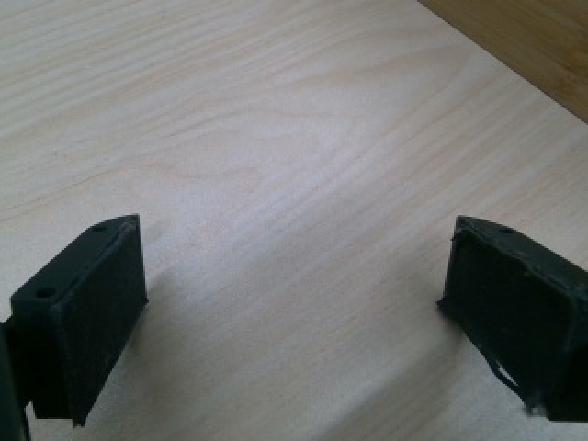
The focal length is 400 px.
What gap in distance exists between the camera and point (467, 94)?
14.0 cm

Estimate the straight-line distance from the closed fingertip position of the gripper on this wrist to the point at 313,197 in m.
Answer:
0.015

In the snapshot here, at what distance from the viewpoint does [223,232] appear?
0.359 ft

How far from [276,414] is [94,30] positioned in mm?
150

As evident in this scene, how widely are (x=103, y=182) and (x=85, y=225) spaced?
1.5cm

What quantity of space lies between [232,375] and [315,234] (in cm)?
4.3

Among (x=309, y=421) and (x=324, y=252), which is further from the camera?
(x=324, y=252)

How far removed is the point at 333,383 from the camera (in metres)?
0.093

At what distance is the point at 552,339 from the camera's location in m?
0.067

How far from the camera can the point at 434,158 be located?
12.6 centimetres

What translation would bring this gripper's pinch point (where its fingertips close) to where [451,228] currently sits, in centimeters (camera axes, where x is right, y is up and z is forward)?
(4.3, 0.5, 0.1)

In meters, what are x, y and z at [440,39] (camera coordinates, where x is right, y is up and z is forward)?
(0.055, 0.068, 0.154)

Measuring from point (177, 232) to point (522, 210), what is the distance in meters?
0.098

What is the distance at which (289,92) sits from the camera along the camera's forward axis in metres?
0.137

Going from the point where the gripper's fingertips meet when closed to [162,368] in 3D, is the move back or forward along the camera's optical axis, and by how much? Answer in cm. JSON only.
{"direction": "back", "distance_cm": 2.2}

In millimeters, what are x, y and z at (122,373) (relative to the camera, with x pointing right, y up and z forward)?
(-40, -36, 90)

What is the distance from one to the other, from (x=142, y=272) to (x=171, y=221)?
2.5 cm

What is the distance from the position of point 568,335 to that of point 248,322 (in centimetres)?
6.4

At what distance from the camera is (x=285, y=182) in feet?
0.390

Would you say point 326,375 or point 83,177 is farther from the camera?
point 83,177

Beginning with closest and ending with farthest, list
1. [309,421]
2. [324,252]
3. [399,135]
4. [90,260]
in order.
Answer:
1. [90,260]
2. [309,421]
3. [324,252]
4. [399,135]

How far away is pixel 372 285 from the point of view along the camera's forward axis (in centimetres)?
10.5

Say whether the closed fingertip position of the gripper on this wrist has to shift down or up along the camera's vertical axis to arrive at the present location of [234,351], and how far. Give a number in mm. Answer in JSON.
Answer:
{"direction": "down", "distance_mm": 24}

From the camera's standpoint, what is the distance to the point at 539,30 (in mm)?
133

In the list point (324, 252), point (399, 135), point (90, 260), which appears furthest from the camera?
point (399, 135)

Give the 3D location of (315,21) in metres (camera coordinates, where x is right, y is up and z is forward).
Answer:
(0.008, 0.078, 0.156)

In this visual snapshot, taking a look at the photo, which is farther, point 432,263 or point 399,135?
point 399,135
